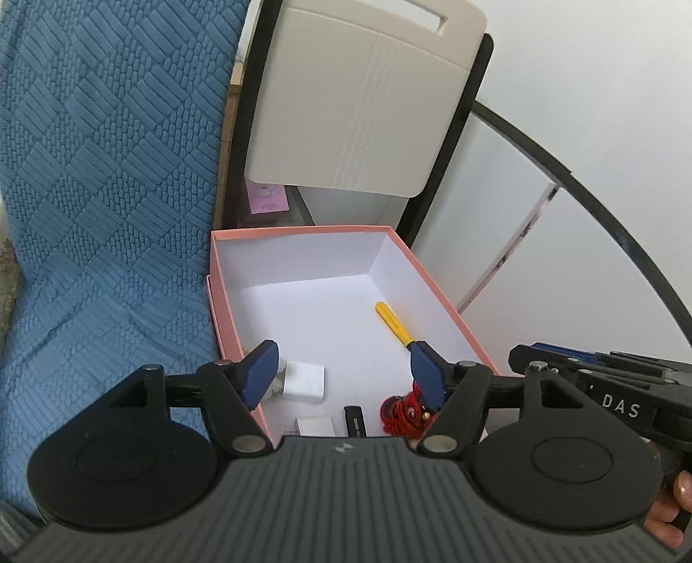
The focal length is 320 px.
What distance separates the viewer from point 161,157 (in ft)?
1.113

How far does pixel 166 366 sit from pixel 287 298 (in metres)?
0.225

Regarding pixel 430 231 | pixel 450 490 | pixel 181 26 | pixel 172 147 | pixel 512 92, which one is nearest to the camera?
pixel 450 490

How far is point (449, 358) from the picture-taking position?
467 millimetres

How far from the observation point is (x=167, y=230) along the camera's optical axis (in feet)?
1.345

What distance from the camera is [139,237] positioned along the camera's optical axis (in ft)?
1.322

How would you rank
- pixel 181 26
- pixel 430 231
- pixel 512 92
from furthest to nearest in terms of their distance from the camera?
pixel 430 231 > pixel 512 92 > pixel 181 26

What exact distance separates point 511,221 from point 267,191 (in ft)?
3.102

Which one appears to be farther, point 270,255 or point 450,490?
point 270,255

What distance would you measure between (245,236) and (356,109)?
0.751 ft

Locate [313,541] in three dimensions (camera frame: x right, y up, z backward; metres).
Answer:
(-0.005, -0.041, -0.037)

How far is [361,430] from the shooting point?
0.387m

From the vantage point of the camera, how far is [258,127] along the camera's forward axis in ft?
1.186

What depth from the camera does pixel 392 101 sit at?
15.80 inches

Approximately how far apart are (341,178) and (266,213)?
0.774 meters

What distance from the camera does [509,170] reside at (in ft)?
1.534

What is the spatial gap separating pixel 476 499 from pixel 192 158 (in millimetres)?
421

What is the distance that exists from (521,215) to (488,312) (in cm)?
18.1

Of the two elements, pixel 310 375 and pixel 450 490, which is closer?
pixel 450 490

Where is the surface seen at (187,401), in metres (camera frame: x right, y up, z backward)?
(-0.049, -0.039, -0.086)

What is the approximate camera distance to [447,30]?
344 mm

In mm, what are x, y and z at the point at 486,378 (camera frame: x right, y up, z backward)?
(43, -32, -91)

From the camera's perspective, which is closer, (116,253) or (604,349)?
(604,349)
